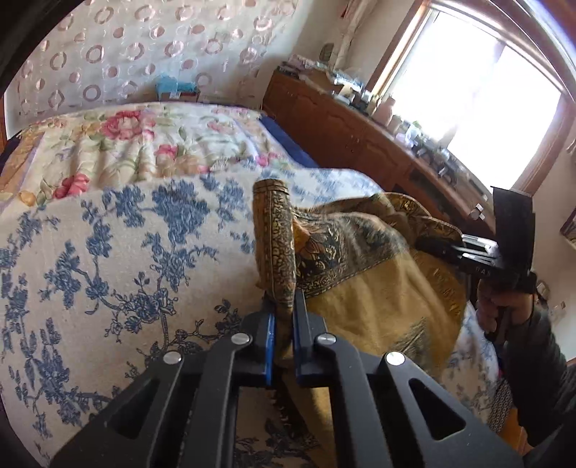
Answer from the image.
The surface at (282, 323) from the blue-flowered bedspread at pixel (108, 252), distance? -> Approx. 133 mm
The surface at (384, 145) from the surface at (282, 341), distance? -> Approx. 1327 mm
The surface at (403, 165) from the surface at (284, 153), distance? -> Approx. 685 mm
The surface at (234, 154) from the surface at (295, 132), distance? -> Approx. 1069 mm
From where this photo was taken, how far away is the blue-flowered bedspread at pixel (108, 252)? -> Approx. 123 mm
When you look at this picture and think about how far things are from the camera, which would you say is nearer, the surface at (282, 323) or the surface at (284, 153)? -> The surface at (282, 323)
I want to know how far the surface at (384, 145) is from the camera. -> Approx. 1130 mm
does the surface at (234, 154) sit closer to the lens than the surface at (403, 165) does
(yes/no) -> Yes
